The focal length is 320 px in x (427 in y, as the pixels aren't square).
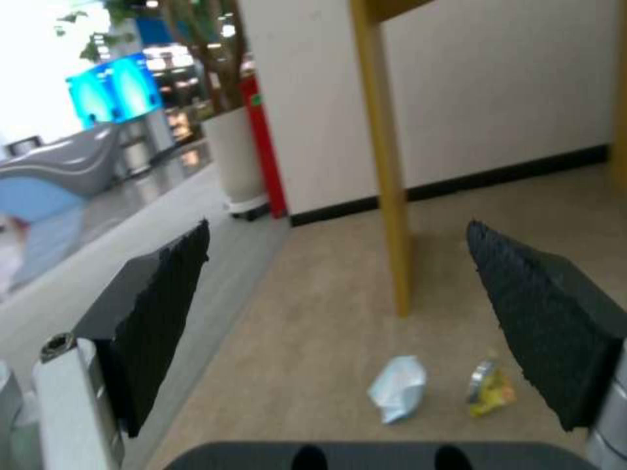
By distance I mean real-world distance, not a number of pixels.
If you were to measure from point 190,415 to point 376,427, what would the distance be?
1.553 ft

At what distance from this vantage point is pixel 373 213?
1.372 metres

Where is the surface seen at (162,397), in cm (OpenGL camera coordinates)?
(-42.1, -34.3, -87.1)

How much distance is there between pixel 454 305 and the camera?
78.5 centimetres

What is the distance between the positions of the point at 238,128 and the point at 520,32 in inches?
49.74

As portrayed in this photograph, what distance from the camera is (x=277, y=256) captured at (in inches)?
52.93

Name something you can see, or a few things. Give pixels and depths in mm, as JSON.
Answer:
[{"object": "small yellow wrapper", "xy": [489, 390], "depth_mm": 553}]

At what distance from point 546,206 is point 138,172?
5.946m

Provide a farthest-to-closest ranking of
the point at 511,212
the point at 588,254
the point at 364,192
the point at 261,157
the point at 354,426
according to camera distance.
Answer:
the point at 261,157
the point at 364,192
the point at 511,212
the point at 588,254
the point at 354,426

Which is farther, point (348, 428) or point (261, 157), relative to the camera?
point (261, 157)

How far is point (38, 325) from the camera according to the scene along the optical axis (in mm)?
1623

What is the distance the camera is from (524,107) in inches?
44.24

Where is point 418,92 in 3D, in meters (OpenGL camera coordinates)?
(0.410, 0.418, -1.221)

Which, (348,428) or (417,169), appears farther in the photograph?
(417,169)

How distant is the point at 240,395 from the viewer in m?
0.785

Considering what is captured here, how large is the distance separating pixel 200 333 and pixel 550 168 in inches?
52.38

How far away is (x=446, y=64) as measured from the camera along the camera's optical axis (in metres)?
1.164

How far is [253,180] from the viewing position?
176.3cm
